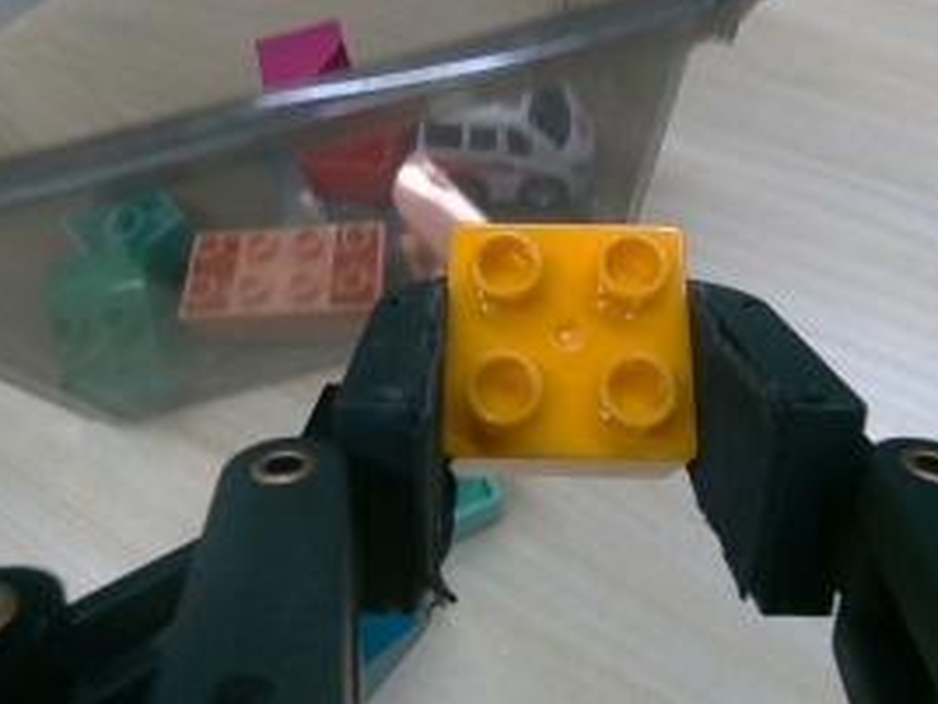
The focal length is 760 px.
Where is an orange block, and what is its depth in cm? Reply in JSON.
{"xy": [281, 281], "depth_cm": 19.2}
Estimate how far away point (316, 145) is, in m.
0.137
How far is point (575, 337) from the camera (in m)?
0.097
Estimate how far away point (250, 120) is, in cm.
13.2
